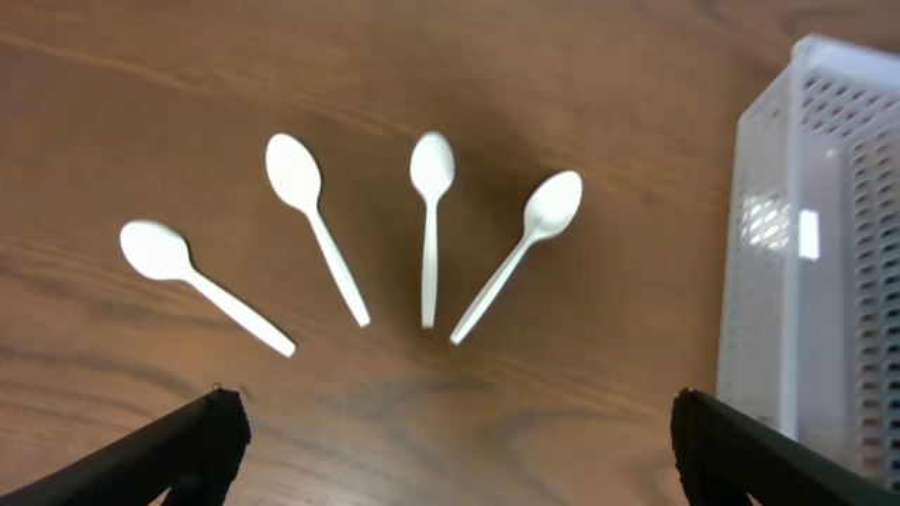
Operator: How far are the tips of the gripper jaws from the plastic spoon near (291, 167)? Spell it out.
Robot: three hundred eighteen millimetres
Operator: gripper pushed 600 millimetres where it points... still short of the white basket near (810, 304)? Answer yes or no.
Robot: no
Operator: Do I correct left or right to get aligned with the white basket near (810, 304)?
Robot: right
